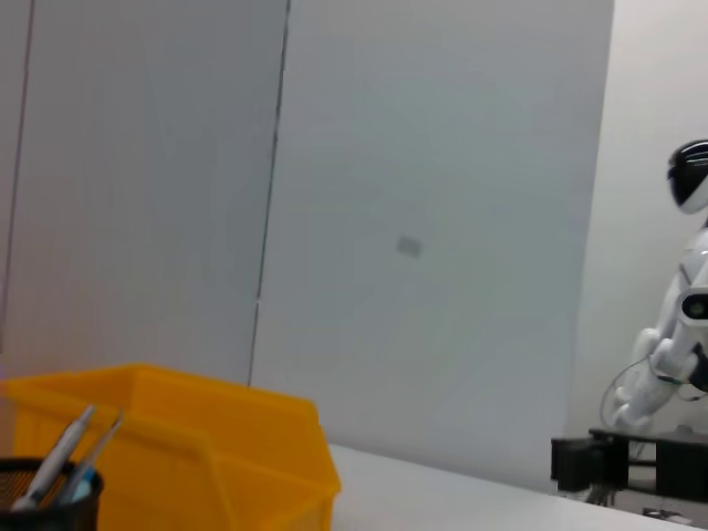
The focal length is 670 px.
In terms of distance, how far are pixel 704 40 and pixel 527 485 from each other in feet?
7.033

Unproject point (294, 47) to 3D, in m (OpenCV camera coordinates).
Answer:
(-0.068, -0.288, 0.881)

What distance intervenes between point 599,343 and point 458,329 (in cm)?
182.5

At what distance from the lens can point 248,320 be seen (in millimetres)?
884

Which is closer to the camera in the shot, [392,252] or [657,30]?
[392,252]

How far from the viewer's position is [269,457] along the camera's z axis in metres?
0.549

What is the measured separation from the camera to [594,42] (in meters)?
0.774

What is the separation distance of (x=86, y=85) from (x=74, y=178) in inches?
3.08

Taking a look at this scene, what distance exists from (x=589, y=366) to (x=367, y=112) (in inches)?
75.54

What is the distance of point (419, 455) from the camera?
0.839 meters

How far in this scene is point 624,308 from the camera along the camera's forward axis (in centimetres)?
242.9

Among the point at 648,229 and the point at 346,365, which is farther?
the point at 648,229

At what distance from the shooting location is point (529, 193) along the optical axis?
79.5 centimetres

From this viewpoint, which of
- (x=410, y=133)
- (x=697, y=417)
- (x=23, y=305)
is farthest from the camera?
(x=697, y=417)

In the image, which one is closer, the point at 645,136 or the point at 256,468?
the point at 256,468

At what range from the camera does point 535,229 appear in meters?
0.793

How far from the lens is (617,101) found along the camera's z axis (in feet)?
7.997

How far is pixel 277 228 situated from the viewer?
89.2 cm

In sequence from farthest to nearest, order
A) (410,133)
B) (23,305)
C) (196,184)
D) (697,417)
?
(697,417) > (410,133) > (196,184) > (23,305)

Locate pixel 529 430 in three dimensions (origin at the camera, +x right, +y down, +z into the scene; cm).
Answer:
(21.5, 19.2, 79.8)

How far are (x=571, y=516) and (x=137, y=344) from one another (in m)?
0.474

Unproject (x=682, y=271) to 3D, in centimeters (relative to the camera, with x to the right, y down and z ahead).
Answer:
(98.6, 0.9, 200.3)

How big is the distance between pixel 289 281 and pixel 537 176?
1.108ft
